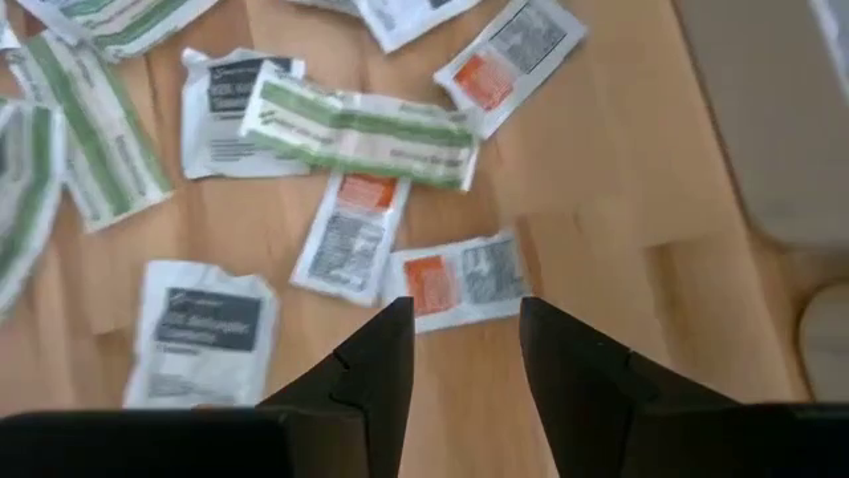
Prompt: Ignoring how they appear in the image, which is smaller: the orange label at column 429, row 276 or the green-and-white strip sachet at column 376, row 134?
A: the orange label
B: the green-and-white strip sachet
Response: A

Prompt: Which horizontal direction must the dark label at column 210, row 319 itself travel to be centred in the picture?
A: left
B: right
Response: B

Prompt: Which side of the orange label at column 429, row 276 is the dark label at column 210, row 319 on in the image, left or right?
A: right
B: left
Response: B

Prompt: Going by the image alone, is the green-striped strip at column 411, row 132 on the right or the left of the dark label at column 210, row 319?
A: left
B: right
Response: B

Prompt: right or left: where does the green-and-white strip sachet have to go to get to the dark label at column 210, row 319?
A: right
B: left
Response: B

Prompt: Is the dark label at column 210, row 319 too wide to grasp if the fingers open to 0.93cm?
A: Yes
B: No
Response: A

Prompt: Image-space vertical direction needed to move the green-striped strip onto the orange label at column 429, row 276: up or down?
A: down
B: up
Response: A

